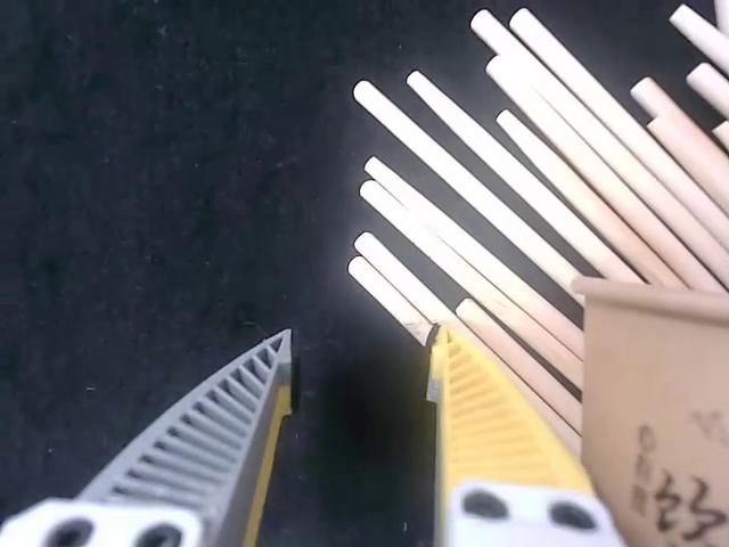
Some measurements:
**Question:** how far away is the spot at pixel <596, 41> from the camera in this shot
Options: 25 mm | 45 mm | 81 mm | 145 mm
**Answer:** 145 mm

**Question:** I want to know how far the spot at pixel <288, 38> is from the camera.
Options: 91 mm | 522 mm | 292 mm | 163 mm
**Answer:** 163 mm

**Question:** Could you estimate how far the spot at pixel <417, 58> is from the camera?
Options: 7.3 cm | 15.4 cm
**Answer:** 15.4 cm

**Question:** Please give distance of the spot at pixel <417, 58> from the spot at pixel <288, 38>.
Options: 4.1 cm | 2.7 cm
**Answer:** 4.1 cm

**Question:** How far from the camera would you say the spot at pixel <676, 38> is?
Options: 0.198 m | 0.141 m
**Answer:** 0.141 m

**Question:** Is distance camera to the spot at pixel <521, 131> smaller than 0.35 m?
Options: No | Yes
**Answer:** Yes

